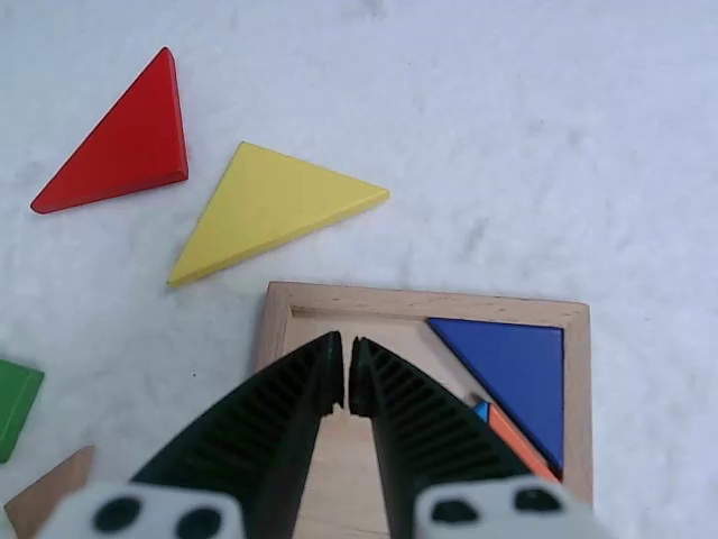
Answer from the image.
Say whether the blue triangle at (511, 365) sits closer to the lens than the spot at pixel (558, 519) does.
No.
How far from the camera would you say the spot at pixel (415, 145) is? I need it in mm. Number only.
214
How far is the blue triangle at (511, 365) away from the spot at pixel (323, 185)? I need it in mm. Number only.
99
